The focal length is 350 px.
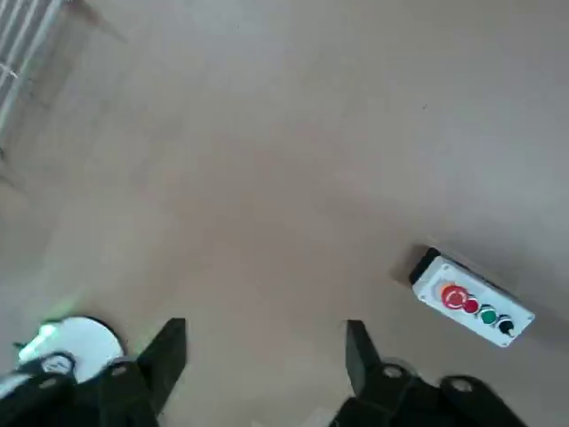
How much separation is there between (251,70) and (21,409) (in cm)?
51.2

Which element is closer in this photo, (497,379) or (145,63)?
(145,63)

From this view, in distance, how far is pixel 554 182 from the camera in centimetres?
52.6

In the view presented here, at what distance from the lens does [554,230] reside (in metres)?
0.547

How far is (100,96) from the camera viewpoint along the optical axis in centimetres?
55.1

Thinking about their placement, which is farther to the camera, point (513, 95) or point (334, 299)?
point (334, 299)

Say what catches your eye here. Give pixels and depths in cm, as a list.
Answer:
- box (471, 310): 51.7 cm

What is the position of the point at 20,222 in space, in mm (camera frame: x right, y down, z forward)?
(-491, 8, 631)

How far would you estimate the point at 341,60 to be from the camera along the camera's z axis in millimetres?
504

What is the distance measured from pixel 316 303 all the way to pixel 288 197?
0.663 ft

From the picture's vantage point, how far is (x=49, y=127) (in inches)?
22.57

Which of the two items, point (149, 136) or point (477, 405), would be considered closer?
point (477, 405)

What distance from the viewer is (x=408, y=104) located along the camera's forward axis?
20.17 inches

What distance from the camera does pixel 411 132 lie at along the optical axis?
524mm

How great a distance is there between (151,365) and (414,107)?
51.4 centimetres

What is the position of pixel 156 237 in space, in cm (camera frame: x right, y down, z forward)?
(-23.0, 3.5, 61.4)

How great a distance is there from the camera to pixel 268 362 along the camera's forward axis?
26.29 inches

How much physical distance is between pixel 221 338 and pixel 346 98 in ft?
1.592
